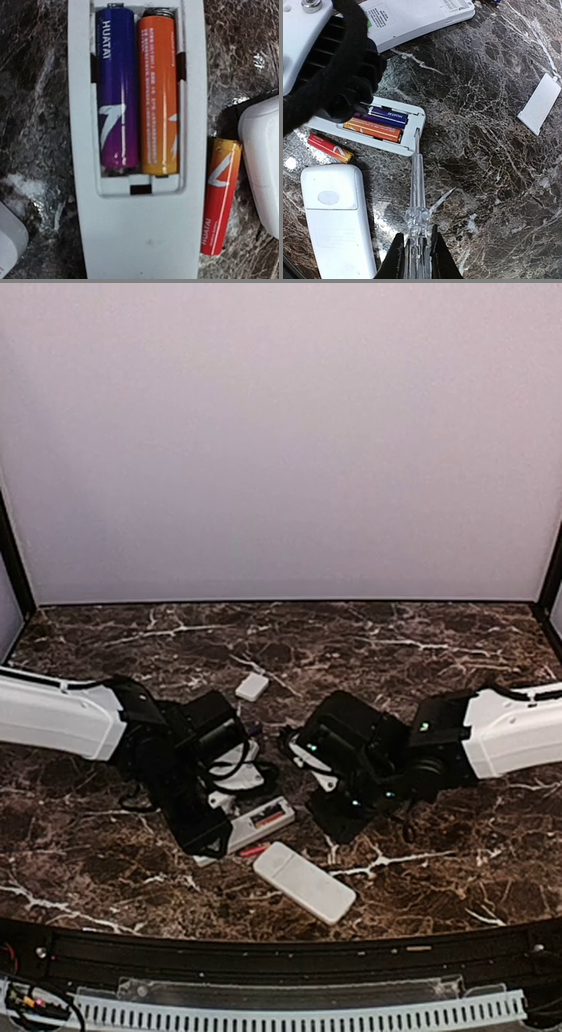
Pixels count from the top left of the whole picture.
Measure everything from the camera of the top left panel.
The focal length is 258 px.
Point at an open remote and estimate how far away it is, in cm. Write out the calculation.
Pixel: (145, 245)
Opposite edges: (74, 177), (205, 177)
Size in pixels = 205 − 74 = 131 px
Actual size ≈ 3.5 cm
Distance from the camera = focal length × actual size ÷ size in pixels = 258 × 3.5 ÷ 131 = 6.9 cm
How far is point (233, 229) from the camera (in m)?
0.100
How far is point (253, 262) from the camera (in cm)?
10.6
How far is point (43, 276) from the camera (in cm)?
9.5
